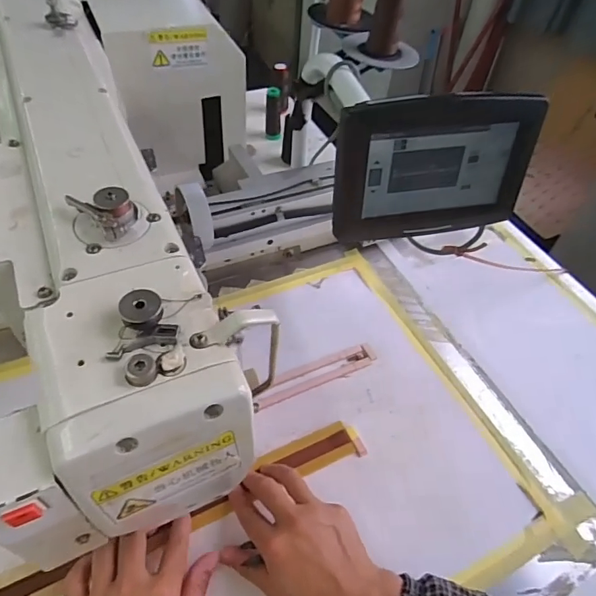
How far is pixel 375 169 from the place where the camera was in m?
0.436

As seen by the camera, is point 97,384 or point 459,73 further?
point 459,73

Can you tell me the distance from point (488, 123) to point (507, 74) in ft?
5.325

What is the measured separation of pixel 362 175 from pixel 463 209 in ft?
0.435

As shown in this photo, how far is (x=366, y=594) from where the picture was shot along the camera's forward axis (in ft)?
1.216

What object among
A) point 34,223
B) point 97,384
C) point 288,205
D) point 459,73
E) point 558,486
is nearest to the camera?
point 97,384

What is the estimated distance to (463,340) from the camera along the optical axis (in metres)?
0.663

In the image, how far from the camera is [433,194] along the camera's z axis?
472mm

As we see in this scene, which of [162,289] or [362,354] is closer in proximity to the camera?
[162,289]

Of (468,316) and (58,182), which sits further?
(468,316)

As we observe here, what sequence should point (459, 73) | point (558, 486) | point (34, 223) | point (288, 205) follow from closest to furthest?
point (34, 223) < point (558, 486) < point (288, 205) < point (459, 73)

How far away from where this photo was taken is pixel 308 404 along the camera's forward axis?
538mm

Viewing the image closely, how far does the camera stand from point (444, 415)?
536mm

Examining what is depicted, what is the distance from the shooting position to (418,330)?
621 mm

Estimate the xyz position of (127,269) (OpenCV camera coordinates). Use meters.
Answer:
(-0.116, -0.020, 0.311)

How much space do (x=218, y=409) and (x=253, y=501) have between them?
0.738ft

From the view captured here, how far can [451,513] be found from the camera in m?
0.466

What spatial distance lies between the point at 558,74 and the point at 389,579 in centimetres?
179.8

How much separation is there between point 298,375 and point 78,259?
314 mm

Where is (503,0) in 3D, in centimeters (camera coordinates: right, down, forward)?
(74.6, -108.1, 165.7)

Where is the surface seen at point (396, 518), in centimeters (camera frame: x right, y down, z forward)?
(9.8, 21.9, 45.4)

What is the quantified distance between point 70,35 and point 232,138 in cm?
29.6

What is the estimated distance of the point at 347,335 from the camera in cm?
60.8
